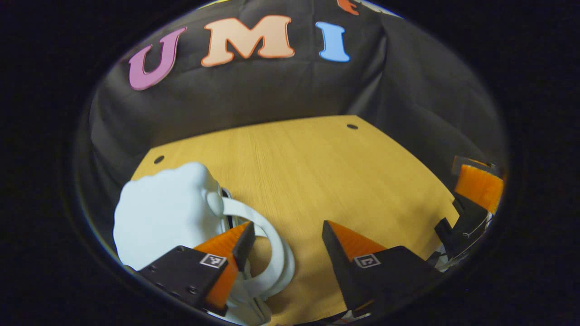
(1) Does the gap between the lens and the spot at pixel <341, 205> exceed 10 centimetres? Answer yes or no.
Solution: Yes
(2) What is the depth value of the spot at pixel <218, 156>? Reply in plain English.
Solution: The spot at pixel <218, 156> is at a depth of 42.9 centimetres.
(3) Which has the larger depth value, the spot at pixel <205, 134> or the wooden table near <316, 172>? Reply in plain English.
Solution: Of the spot at pixel <205, 134> and the wooden table near <316, 172>, the one with the larger depth is the spot at pixel <205, 134>.
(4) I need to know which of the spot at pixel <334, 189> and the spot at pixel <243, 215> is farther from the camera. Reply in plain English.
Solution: When the spot at pixel <334, 189> and the spot at pixel <243, 215> are compared by camera distance, the farther is the spot at pixel <334, 189>.
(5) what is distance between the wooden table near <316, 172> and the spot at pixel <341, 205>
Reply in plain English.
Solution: Going straight from the wooden table near <316, 172> to the spot at pixel <341, 205> covers 12.3 centimetres.
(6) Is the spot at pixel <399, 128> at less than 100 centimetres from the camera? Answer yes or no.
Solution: Yes
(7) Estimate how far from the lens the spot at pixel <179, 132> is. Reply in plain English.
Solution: The spot at pixel <179, 132> has a depth from the camera of 48.5 centimetres.
